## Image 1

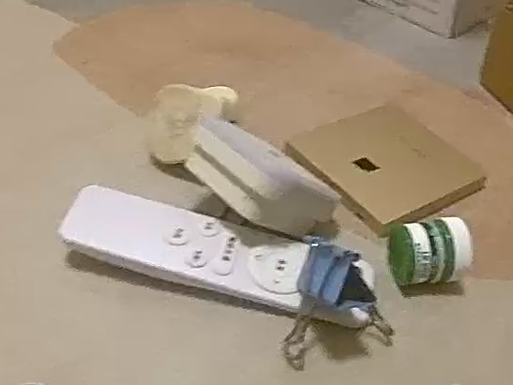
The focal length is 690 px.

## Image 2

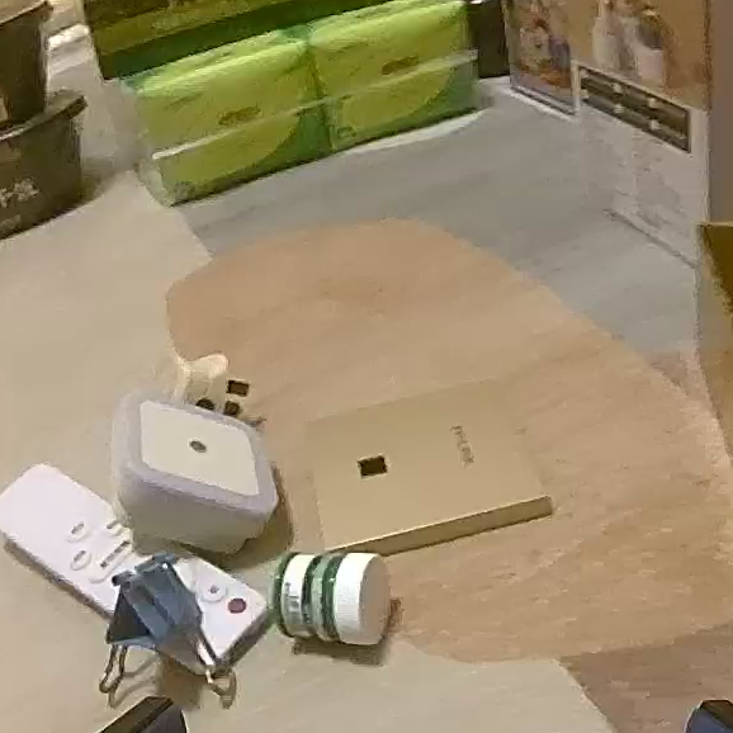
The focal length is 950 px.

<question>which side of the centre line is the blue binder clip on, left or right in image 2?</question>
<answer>left</answer>
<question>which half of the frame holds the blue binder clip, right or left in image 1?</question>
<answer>right</answer>
